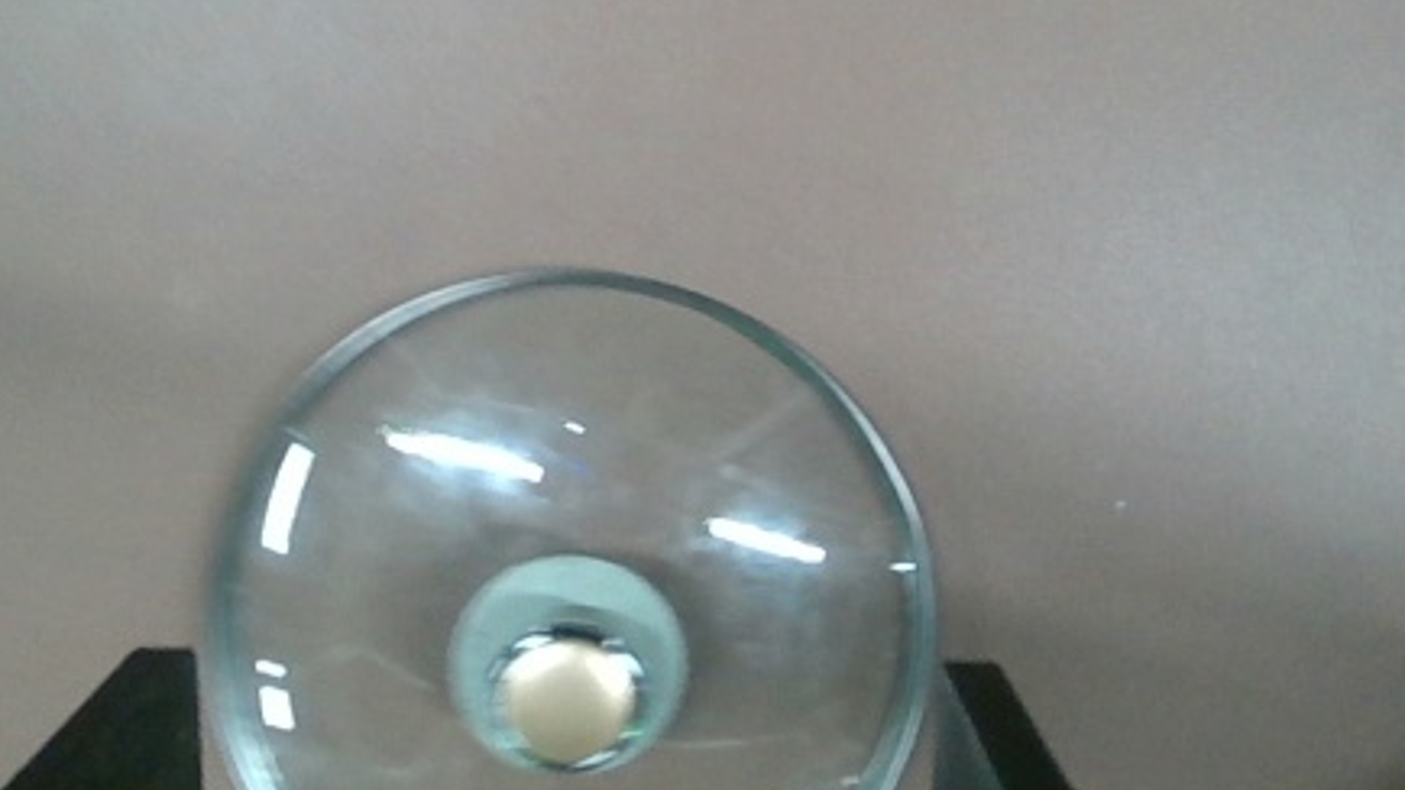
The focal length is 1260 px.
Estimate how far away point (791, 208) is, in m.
0.416
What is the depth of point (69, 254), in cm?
40.9
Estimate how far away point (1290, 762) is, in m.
0.430
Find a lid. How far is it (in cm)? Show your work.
Location: (377, 568)
Edge pixels: (245, 478), (897, 774)
Apparent size = √((897 − 245)² + (774 − 478)²) = 716 px
Real size ≈ 24.0 cm
Distance = focal length × real size ÷ apparent size = 1260 × 24.0 ÷ 716 = 42.2 cm
